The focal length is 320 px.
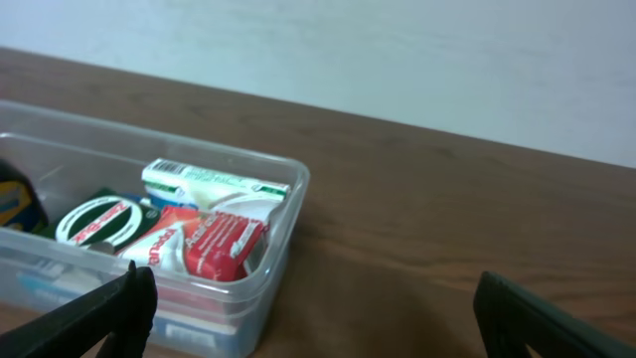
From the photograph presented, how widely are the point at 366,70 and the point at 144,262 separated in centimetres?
44.4

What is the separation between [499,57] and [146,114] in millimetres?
555

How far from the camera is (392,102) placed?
553mm

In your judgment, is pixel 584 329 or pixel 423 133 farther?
pixel 423 133

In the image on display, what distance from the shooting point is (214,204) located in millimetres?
246

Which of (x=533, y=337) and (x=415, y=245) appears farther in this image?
(x=415, y=245)

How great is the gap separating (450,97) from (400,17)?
0.15 meters

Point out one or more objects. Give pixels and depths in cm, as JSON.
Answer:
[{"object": "red packet", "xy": [215, 244], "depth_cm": 20.8}]

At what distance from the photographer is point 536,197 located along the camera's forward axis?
438 mm

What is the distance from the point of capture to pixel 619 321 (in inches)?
11.31

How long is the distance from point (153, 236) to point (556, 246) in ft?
1.34

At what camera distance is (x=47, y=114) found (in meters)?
0.28

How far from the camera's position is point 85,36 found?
2.027 feet

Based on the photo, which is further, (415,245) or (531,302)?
(415,245)

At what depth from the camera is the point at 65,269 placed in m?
0.20

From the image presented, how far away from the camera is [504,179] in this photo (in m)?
0.47

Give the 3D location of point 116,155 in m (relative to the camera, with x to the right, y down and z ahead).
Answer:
(-0.176, -0.020, 0.285)

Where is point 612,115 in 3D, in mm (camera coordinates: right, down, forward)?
(468, -97, 503)
